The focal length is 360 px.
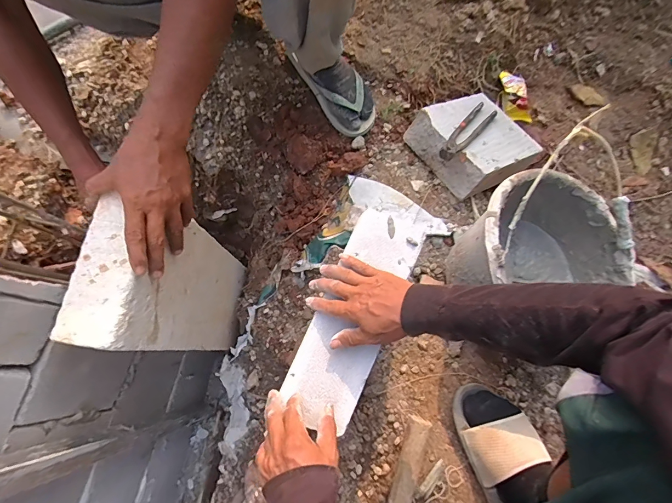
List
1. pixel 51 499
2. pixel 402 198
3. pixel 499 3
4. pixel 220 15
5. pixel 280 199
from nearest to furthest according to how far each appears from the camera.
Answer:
pixel 220 15 → pixel 51 499 → pixel 402 198 → pixel 280 199 → pixel 499 3

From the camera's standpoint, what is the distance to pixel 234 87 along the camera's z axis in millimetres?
809

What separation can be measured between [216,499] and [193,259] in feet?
1.983

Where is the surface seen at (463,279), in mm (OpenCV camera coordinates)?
(219, 48, 619)

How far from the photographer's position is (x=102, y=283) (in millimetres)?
426

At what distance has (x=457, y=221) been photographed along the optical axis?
0.728 metres

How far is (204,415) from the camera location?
3.091 ft

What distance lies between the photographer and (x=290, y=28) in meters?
0.527

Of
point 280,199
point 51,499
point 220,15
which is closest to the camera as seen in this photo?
point 220,15

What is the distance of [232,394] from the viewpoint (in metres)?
0.840

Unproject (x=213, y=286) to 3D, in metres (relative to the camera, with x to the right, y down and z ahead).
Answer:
(-0.232, 0.066, 0.689)

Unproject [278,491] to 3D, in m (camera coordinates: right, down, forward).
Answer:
(-0.060, 0.249, 0.375)

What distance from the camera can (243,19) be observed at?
84.9cm

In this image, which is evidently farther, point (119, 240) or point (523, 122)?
point (523, 122)

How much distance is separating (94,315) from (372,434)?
468 mm

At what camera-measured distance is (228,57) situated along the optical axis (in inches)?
32.02

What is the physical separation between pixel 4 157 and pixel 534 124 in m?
1.197

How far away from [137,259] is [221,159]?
0.483 m

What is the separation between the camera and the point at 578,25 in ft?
3.173

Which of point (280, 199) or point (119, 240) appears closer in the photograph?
point (119, 240)

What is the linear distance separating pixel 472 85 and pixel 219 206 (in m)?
0.710

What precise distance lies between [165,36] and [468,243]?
1.701ft
